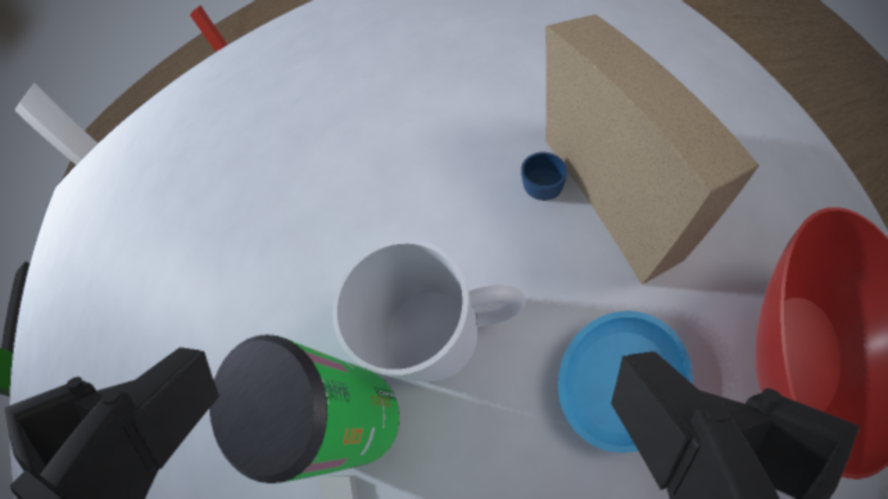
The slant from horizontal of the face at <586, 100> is 90 deg.
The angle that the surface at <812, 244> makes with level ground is 67 deg.
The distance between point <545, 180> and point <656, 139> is 13.5 cm.
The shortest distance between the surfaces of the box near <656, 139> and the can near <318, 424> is 19.3 cm.
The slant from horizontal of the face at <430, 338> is 0 deg.
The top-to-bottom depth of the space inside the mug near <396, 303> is 7.4 cm.
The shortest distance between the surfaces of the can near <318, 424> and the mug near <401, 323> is 0.8 cm.
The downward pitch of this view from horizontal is 62 deg.
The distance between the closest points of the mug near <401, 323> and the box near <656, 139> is 8.9 cm.
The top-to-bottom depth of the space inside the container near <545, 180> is 1.7 cm.
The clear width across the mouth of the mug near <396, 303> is 7.0 cm.
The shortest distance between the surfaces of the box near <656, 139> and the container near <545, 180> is 0.7 cm.
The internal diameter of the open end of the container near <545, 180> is 3.2 cm.
